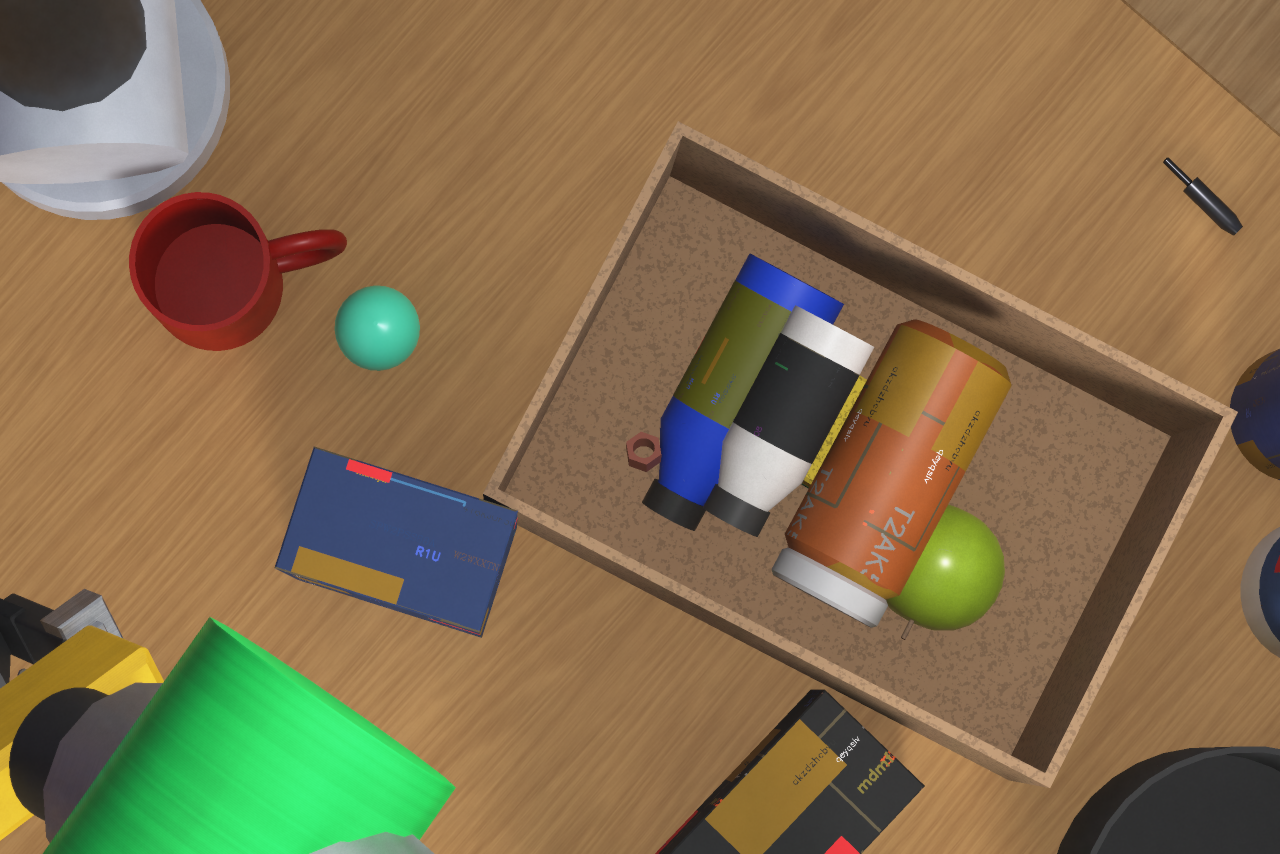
**Q: distance between the bottle near (785, 418) and the ball near (377, 328)? Tell me briefly.**
Straight-line distance, the bottle near (785, 418) to the ball near (377, 328): 22cm.

**How far should the jaws open to grab the ball? Use a full sentence.**
The ball has a width of 4cm.

**In this image, is the bottle near (785, 418) narrower than 3cm?**
no

